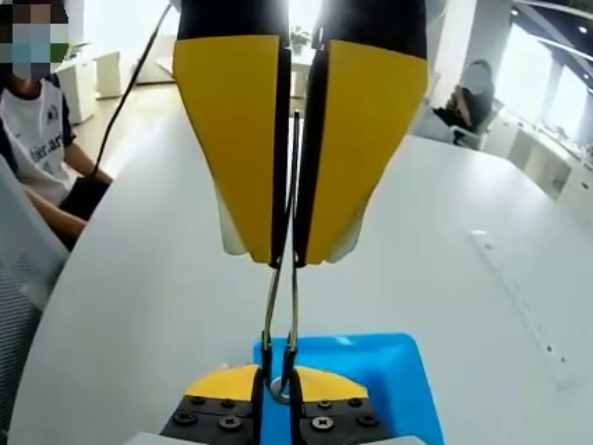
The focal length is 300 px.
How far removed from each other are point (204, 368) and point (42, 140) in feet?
2.58

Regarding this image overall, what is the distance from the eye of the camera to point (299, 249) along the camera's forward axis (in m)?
0.07

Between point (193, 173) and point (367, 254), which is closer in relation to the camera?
point (367, 254)

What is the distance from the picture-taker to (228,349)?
228mm

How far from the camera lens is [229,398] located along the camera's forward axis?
0.08 metres

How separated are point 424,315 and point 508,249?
273 millimetres

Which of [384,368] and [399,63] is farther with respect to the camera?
[384,368]

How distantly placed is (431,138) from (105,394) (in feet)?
7.23

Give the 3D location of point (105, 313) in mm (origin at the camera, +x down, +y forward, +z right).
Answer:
(85, 226, -180)

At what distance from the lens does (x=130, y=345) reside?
0.684 feet

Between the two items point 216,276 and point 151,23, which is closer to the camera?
point 216,276

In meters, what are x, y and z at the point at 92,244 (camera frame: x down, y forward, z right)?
(0.024, 0.290, -0.241)

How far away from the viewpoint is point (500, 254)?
0.40 metres

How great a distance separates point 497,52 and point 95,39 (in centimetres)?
553.0

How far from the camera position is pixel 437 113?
2010 millimetres

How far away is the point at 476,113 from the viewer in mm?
1849

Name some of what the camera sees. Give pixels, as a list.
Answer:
- washer [279, 385]
- tweezers [295, 302]

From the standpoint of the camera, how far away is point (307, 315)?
26.9 centimetres
